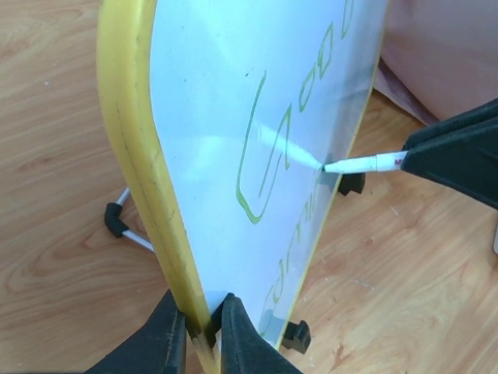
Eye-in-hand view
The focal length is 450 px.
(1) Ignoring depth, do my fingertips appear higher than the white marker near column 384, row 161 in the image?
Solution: No.
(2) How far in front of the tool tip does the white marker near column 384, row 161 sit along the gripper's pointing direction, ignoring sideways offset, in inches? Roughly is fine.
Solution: Roughly 5 in ahead of the tips.
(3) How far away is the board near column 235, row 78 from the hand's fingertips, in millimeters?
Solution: 76 mm.
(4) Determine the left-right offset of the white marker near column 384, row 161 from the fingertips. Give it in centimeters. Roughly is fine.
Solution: Best guess: 10 cm to the right.
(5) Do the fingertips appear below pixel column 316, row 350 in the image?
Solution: No.
